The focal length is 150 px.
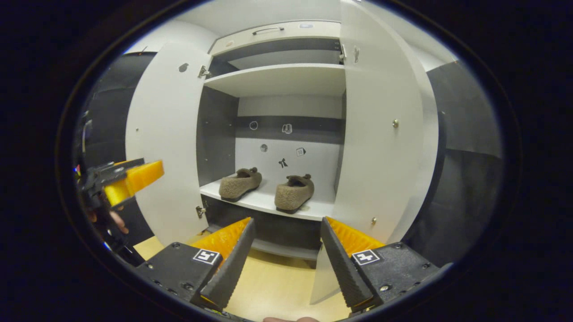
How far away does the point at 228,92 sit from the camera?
22.07 inches

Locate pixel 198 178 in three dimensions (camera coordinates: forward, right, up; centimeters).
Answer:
(47.2, -34.4, -6.2)

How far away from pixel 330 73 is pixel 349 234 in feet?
1.455

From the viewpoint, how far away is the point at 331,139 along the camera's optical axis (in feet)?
1.909

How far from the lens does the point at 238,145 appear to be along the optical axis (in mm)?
714

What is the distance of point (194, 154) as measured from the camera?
432 millimetres

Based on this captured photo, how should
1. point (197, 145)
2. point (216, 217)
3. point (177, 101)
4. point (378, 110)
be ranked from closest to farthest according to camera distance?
point (378, 110)
point (177, 101)
point (197, 145)
point (216, 217)

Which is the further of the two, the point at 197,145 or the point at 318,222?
the point at 318,222

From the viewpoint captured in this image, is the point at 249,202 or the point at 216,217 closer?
the point at 249,202

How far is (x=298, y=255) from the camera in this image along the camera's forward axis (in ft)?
1.281

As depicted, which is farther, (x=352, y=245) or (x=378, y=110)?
(x=378, y=110)

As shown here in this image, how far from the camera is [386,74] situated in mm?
90

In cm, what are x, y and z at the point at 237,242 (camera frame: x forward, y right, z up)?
(9.4, -4.0, -7.1)

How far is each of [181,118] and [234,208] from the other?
54.3 cm

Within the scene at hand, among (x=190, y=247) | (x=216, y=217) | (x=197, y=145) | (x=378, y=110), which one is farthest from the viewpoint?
(x=216, y=217)

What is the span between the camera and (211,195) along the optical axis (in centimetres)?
44.9

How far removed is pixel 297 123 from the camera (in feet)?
2.016

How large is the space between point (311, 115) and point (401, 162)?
55.9cm

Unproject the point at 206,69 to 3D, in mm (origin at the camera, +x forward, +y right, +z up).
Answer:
(369, -318, 420)

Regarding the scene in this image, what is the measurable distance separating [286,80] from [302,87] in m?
0.087

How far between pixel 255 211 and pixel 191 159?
1.367 ft

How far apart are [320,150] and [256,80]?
41.6 cm

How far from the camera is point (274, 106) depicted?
2.071ft
